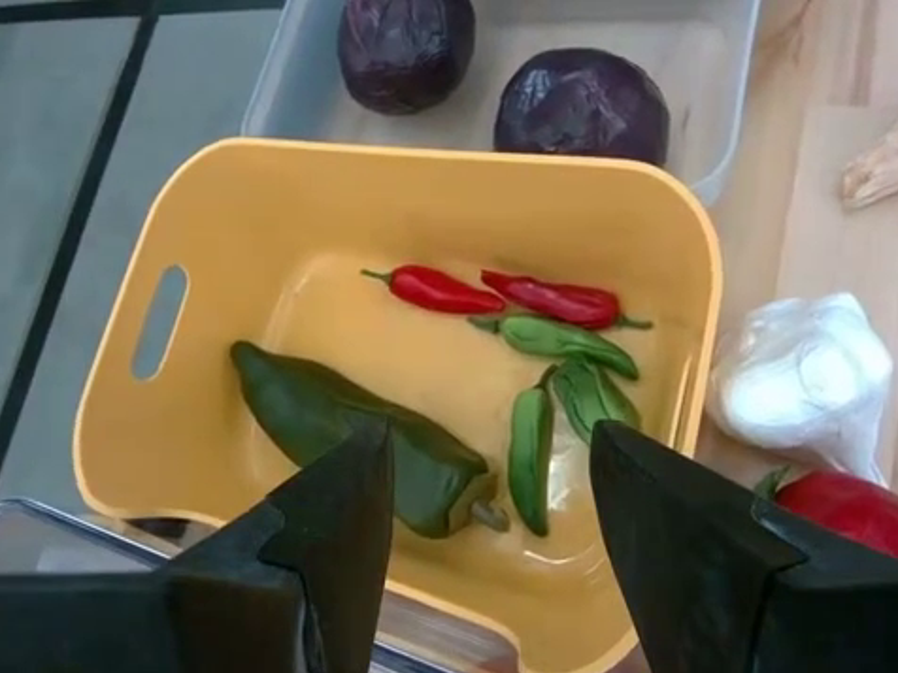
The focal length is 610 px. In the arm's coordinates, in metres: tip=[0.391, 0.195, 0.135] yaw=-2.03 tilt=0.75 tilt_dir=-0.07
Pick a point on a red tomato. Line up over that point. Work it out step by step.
Red tomato: pixel (855, 519)
Going straight down, the gripper lands at: (585, 507)
Offset right in the picture ≈ 0.075 m
Offset up in the picture ≈ -0.009 m
Picture right, in the arm's axes = (cos(yaw), sin(yaw)) = (cos(-2.03), sin(-2.03)) = (-0.443, -0.896)
Picture up, in the arm's axes = (-sin(yaw), cos(yaw)) = (0.896, -0.443)
Move = offset right * picture right + offset up * picture up = 0.075 * (-0.443, -0.896) + (-0.009) * (0.896, -0.443) = (-0.041, -0.063) m
Goal = tip + move = (0.391, 0.195) + (-0.041, -0.063) = (0.350, 0.132) m
Length of the move = sqrt((-0.041)^2 + (-0.063)^2) = 0.075 m
Lined up before the move (within 0.02 m)? 0.075 >= 0.02, so no
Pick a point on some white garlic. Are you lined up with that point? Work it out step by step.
White garlic: pixel (808, 377)
Going straight down, the gripper lands at: (585, 507)
Offset right in the picture ≈ 0.071 m
Offset up in the picture ≈ 0.030 m
Picture right, in the arm's axes = (cos(yaw), sin(yaw)) = (cos(-2.03), sin(-2.03)) = (-0.443, -0.896)
Picture up, in the arm's axes = (-sin(yaw), cos(yaw)) = (0.896, -0.443)
Move = offset right * picture right + offset up * picture up = 0.071 * (-0.443, -0.896) + 0.030 * (0.896, -0.443) = (-0.005, -0.077) m
Goal = tip + move = (0.391, 0.195) + (-0.005, -0.077) = (0.386, 0.118) m
Length of the move = sqrt((-0.005)^2 + (-0.077)^2) = 0.077 m
Lined up (within 0.02 m)? 0.077 >= 0.02, so no
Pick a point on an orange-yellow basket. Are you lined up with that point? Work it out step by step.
Orange-yellow basket: pixel (197, 238)
Going straight down, the gripper lands at: (585, 507)
Offset right in the picture ≈ -0.139 m
Offset up in the picture ≈ 0.105 m
Picture right, in the arm's axes = (cos(yaw), sin(yaw)) = (cos(-2.03), sin(-2.03)) = (-0.443, -0.896)
Picture up, in the arm's axes = (-sin(yaw), cos(yaw)) = (0.896, -0.443)
Move = offset right * picture right + offset up * picture up = -0.139 * (-0.443, -0.896) + 0.105 * (0.896, -0.443) = (0.156, 0.078) m
Goal = tip + move = (0.391, 0.195) + (0.156, 0.078) = (0.547, 0.273) m
Length of the move = sqrt(0.156^2 + 0.078^2) = 0.174 m
Lined up (within 0.02 m)? 0.174 >= 0.02, so no
